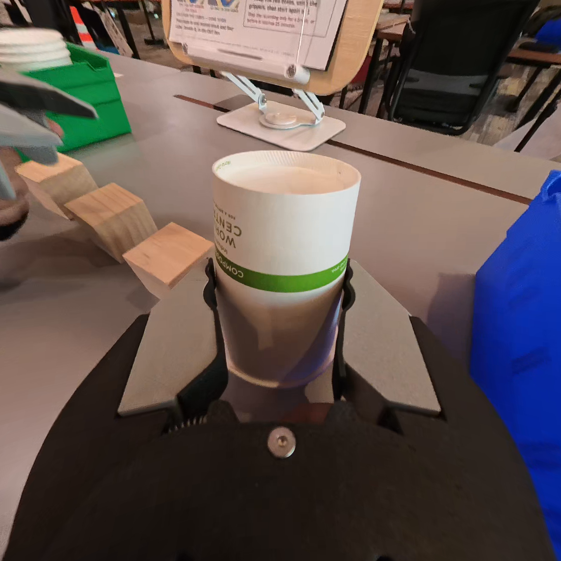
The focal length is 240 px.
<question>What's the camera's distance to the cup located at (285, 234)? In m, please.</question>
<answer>Around 0.086 m.</answer>
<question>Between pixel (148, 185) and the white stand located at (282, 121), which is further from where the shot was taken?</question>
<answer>I think the white stand located at (282, 121).</answer>
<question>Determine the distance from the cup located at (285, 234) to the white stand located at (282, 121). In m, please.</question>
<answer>~0.465 m</answer>
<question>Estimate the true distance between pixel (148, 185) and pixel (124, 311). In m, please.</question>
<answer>Roughly 0.209 m.</answer>
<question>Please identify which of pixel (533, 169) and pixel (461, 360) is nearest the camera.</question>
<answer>I'd say pixel (461, 360).</answer>
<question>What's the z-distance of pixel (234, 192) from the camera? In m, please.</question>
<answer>Close to 0.084 m.</answer>
